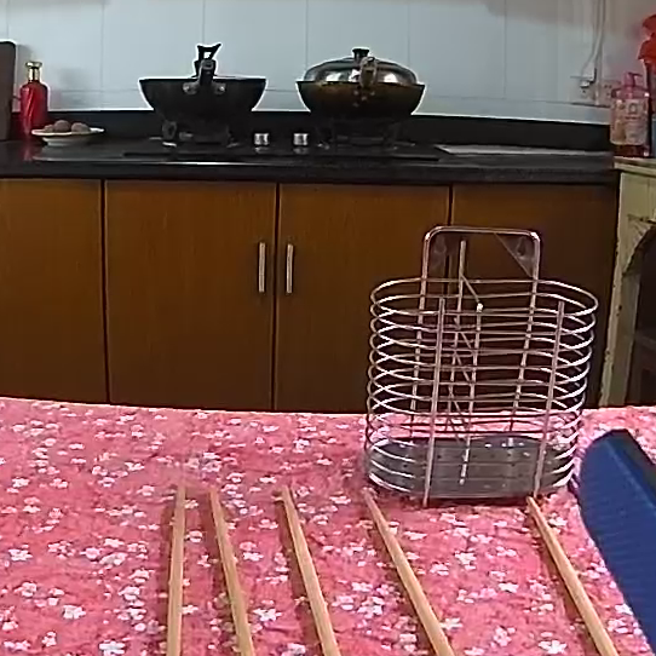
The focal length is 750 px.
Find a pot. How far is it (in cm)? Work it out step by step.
Position in the image: (351, 85)
Edge pixels: (298, 82), (424, 86)
Span in the image = √((424 - 298)² + (86 - 82)²) = 126 px
Actual span ≈ 30.8 cm
Depth = focal length × actual span / span in the image = 750 × 30.8 / 126 = 183.3 cm
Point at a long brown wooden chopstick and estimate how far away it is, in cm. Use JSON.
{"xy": [177, 571], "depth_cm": 37.0}
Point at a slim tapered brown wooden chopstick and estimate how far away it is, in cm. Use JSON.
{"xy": [398, 560], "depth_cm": 38.2}
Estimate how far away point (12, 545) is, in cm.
38.4
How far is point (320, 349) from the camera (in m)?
1.65
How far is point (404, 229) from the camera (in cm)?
161.0
